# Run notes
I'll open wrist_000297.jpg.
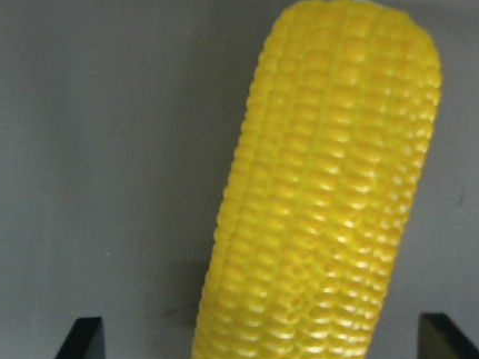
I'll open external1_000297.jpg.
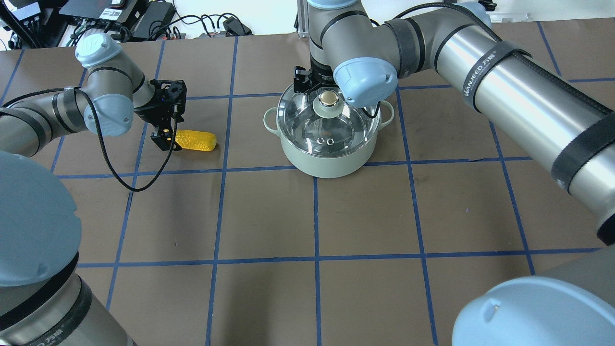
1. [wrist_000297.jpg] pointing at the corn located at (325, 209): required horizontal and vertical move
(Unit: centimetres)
Right: 1.4 cm, up: 4.5 cm.
